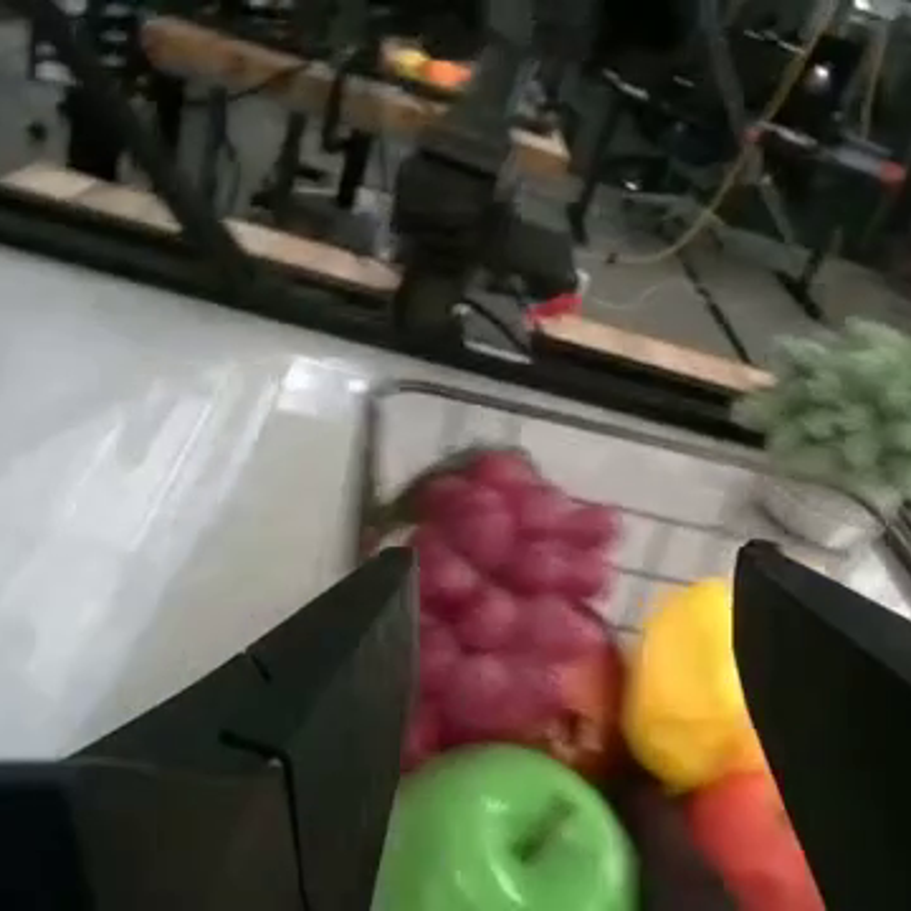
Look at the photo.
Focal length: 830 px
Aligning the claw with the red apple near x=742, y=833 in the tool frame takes 2 in right and 6 in down.
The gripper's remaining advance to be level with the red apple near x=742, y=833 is 4 in.
